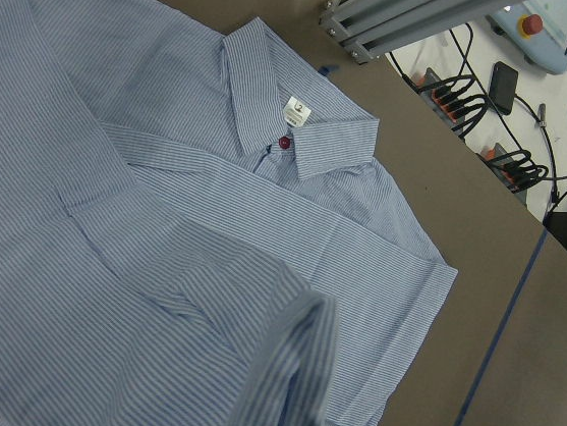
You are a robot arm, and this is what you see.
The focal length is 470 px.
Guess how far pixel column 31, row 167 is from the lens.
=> Roughly 33 centimeters from the viewpoint.
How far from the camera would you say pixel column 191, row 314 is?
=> Looks like 30 centimeters.
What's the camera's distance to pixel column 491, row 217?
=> I'd estimate 61 centimeters.
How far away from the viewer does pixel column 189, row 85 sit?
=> Roughly 41 centimeters from the viewpoint.
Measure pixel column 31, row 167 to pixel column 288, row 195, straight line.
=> Straight line: 22 centimeters.
